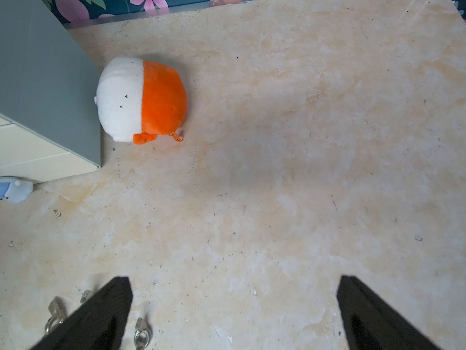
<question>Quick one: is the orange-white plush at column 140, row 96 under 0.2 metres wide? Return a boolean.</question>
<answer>True</answer>
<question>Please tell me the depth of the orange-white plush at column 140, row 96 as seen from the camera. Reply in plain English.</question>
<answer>The orange-white plush at column 140, row 96 has a depth from the camera of 22.5 centimetres.</answer>
